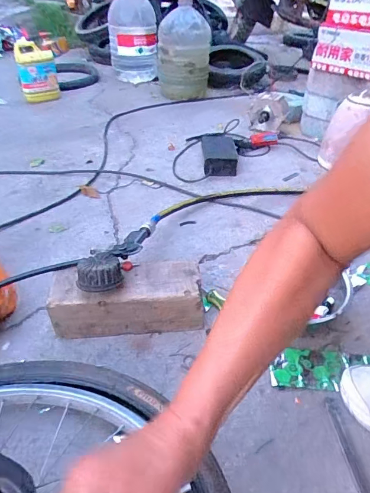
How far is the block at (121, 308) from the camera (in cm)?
65.1
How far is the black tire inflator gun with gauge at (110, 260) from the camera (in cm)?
66.8
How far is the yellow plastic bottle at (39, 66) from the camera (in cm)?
146.3
